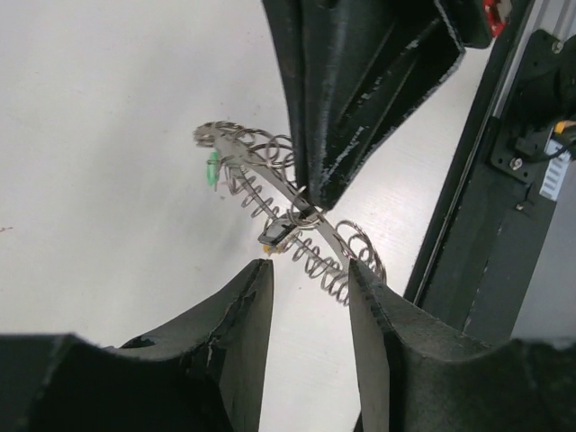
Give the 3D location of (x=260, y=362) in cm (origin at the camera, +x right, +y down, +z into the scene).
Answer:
(-0.8, 4.5, 12.0)

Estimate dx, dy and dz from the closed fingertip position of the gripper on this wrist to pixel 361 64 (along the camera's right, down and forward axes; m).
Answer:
(0.017, -0.072, -0.014)

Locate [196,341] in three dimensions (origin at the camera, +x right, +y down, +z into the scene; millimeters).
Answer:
(-17, 23, 73)

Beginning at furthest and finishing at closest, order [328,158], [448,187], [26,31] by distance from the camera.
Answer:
1. [448,187]
2. [26,31]
3. [328,158]

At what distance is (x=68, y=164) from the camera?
1.303 feet

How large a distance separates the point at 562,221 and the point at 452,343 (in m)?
0.531

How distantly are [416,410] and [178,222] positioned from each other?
0.378 m

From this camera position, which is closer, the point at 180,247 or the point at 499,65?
the point at 180,247

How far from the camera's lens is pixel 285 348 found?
424mm

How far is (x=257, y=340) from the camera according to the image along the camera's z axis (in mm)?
114

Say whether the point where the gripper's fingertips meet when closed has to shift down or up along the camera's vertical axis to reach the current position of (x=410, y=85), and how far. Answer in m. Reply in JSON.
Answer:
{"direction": "up", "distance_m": 0.071}

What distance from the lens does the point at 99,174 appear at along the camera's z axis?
40.0cm

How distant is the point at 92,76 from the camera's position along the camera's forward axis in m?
0.403

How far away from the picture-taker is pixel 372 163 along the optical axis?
44.4cm

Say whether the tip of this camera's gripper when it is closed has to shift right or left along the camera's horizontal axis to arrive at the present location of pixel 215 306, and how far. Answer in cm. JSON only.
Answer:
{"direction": "left", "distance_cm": 2.6}

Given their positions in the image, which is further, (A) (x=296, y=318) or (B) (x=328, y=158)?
(A) (x=296, y=318)

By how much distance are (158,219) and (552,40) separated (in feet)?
1.753

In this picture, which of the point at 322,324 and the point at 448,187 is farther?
the point at 448,187

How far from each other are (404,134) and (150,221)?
0.974ft

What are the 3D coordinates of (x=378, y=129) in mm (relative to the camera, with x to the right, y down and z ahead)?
(37, -35, 157)

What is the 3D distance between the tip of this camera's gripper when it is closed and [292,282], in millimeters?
282

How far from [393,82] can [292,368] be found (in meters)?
0.355

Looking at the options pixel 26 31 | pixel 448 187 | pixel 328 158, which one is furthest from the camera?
pixel 448 187

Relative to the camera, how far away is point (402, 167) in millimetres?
450

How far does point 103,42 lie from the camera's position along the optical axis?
15.97 inches

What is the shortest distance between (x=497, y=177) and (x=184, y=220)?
376mm

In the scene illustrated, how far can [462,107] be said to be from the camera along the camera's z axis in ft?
1.519
